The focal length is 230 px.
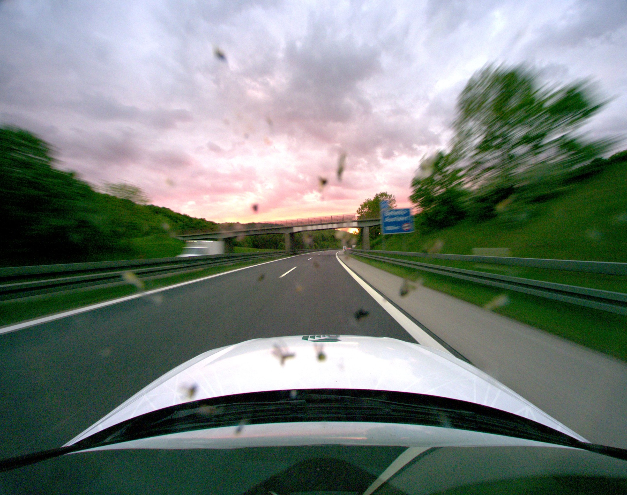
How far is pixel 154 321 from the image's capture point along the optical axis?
4.98 metres

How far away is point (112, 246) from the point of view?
30.5m

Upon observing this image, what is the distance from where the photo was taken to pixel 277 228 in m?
47.2

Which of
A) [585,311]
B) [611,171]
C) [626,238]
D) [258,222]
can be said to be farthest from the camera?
[258,222]

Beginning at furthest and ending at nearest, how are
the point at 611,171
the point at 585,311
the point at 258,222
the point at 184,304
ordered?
the point at 258,222 > the point at 611,171 > the point at 184,304 > the point at 585,311

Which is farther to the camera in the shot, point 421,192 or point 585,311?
point 421,192

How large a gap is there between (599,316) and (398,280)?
21.3 feet

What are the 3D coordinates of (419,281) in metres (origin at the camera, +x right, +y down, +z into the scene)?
(4.11, 1.44, 9.55)

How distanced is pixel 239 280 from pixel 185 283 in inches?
89.1

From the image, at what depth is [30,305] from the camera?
6.46m

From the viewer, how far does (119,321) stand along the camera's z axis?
16.4ft

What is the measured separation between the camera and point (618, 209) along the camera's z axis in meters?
8.57

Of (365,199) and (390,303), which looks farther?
(365,199)

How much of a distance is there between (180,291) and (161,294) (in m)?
0.68

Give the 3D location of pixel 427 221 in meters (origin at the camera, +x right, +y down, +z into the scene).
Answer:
(11.75, -2.61, 25.14)

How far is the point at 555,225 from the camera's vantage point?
10241 mm

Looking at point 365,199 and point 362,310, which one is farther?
point 365,199

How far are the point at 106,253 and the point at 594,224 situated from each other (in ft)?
134

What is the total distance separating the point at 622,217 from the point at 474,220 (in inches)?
493

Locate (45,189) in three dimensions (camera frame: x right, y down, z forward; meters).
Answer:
(-27.17, -5.56, 23.40)

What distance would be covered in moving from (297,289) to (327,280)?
2566 millimetres

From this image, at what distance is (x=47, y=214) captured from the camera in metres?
22.5

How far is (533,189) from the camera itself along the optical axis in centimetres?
1473
